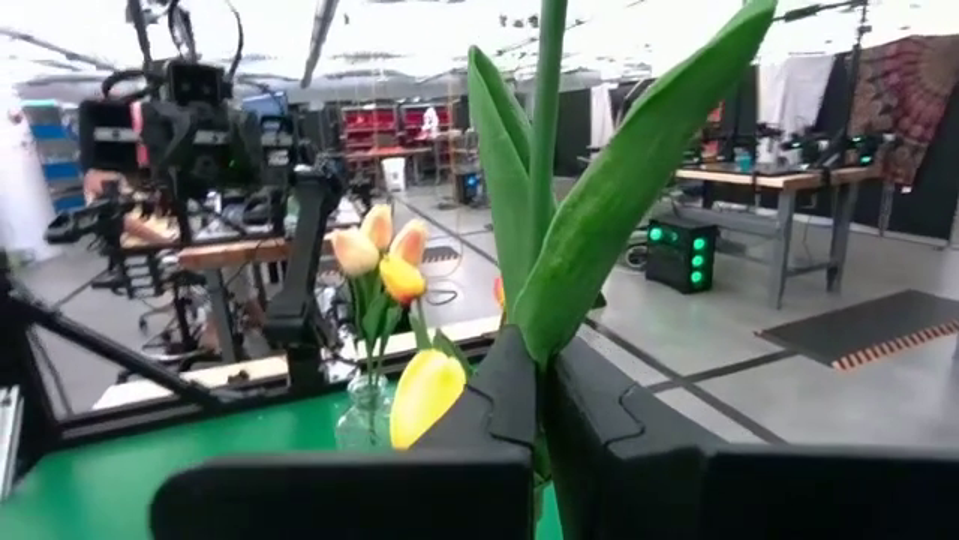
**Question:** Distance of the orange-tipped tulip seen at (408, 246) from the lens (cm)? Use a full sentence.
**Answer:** The distance from the camera to the orange-tipped tulip seen at (408, 246) is 45.1 cm.

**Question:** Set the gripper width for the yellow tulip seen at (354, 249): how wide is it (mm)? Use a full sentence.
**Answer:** The yellow tulip seen at (354, 249) has a width of 35 mm.

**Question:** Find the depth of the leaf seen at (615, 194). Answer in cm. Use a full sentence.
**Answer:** The leaf seen at (615, 194) sits 8.3 cm from the camera.

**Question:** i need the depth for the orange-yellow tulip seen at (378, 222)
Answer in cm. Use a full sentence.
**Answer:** Measured from the camera, the orange-yellow tulip seen at (378, 222) is 46.2 cm away.

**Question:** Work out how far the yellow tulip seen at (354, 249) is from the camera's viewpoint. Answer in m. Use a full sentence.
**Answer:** Along the camera's viewing axis, the yellow tulip seen at (354, 249) is 0.444 m out.

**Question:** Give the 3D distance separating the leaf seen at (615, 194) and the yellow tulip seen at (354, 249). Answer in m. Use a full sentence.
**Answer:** The distance separating the leaf seen at (615, 194) and the yellow tulip seen at (354, 249) is roughly 0.386 m.

